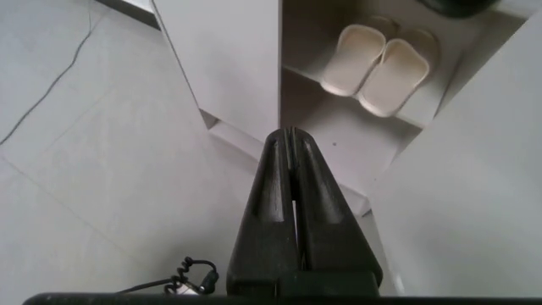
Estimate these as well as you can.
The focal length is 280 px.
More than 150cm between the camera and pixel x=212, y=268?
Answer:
no
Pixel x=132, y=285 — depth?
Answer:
approximately 74.3cm
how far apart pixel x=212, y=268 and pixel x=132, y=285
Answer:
approximately 22.9cm
